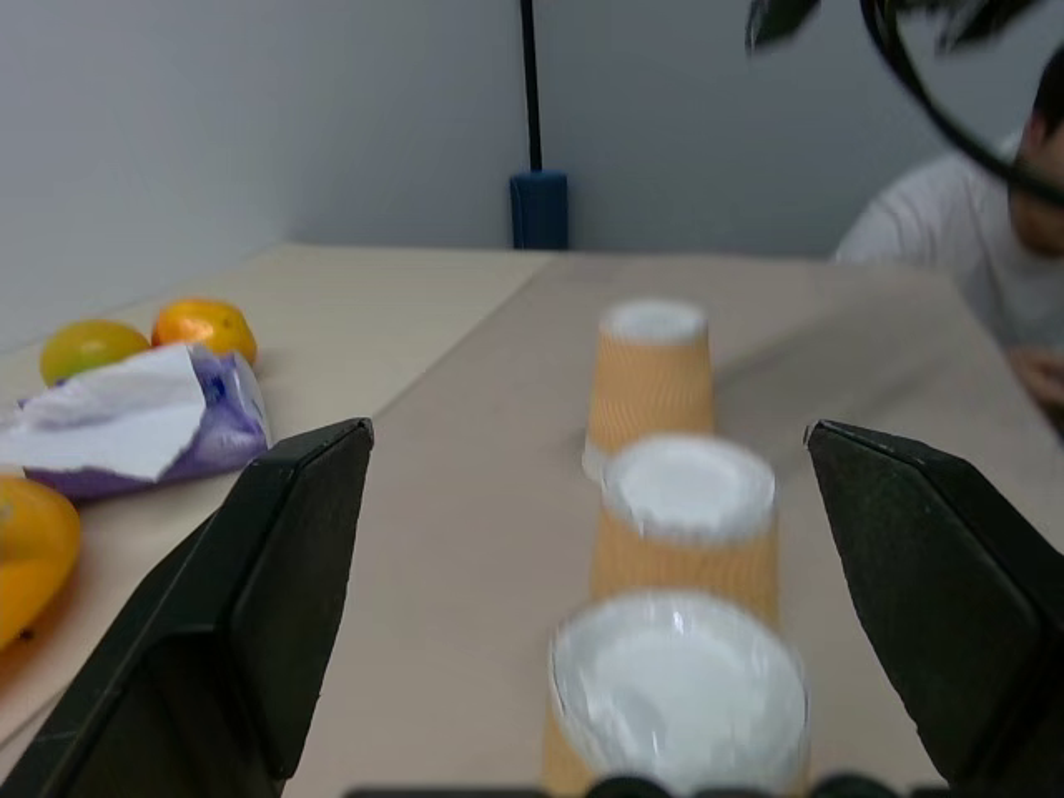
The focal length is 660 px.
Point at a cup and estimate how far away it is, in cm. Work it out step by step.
Position in the image: (652, 386)
Edge pixels: (592, 390), (712, 390)
Size in the image = 712 - 592 = 120 px
Physical size ~ 5.9 cm
Depth = focal length * physical size / size in the image = 660 * 5.9 / 120 = 32.5 cm
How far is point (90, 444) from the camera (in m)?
0.328
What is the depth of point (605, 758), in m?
0.119
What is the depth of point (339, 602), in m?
0.088
